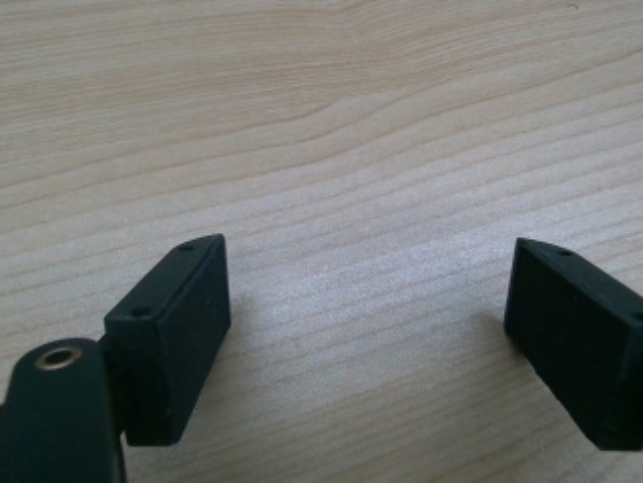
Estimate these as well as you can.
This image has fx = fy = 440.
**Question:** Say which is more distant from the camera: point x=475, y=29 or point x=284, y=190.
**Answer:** point x=475, y=29

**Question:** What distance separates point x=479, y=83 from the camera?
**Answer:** roughly 0.149 meters

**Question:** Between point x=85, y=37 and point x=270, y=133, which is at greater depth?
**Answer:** point x=85, y=37

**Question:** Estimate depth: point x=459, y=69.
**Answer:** roughly 0.152 meters

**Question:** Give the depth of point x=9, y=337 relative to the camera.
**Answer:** roughly 0.110 meters

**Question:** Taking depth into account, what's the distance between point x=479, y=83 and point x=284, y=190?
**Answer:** roughly 0.079 meters

